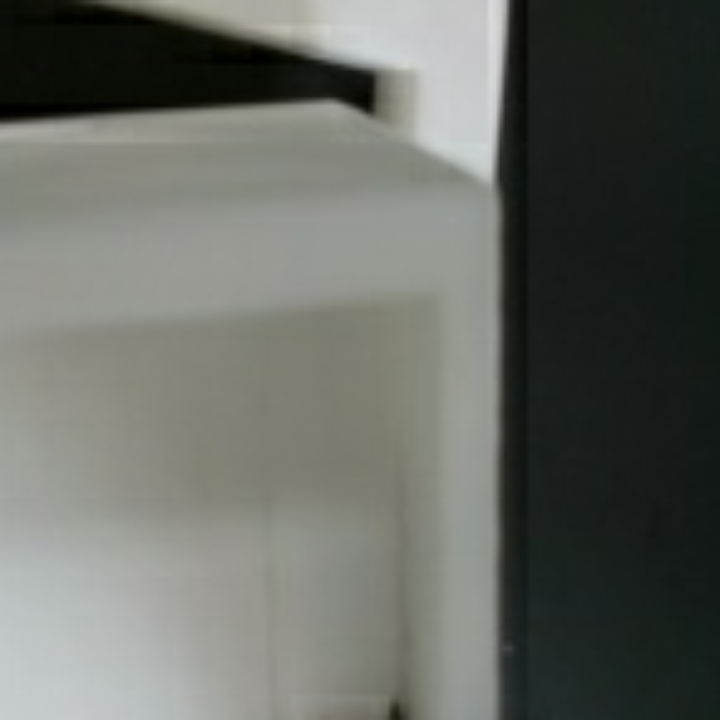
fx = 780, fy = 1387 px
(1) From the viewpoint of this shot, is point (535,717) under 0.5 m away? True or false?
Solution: True
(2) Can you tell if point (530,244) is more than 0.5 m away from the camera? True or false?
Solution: False
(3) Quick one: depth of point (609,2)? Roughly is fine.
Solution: The camera is 0.21 m from point (609,2).
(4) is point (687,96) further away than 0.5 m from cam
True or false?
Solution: False
